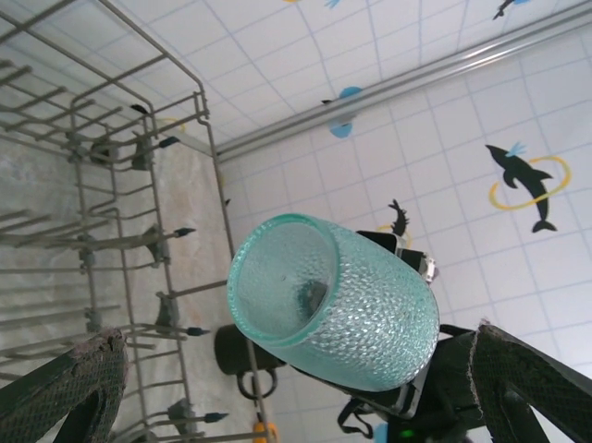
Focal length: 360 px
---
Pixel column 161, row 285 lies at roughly 49cm from the camera.
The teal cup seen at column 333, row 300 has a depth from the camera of 13cm.
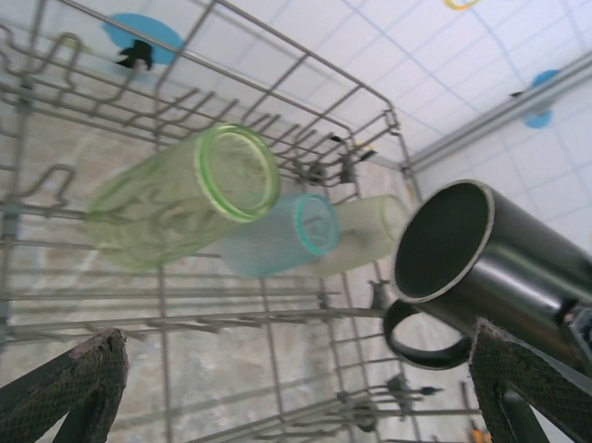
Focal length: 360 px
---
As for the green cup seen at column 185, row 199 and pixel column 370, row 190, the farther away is pixel column 370, row 190.
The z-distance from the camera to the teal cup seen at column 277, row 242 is 31cm.
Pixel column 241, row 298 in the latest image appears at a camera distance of 40cm.
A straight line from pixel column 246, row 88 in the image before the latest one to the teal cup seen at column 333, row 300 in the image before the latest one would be 55cm long.
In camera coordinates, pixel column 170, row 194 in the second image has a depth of 21cm.
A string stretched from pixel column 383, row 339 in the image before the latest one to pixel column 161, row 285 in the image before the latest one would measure 41cm.
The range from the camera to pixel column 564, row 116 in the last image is 66cm.
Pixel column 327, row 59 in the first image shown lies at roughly 59cm from the camera.
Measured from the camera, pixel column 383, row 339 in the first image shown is 15cm away.
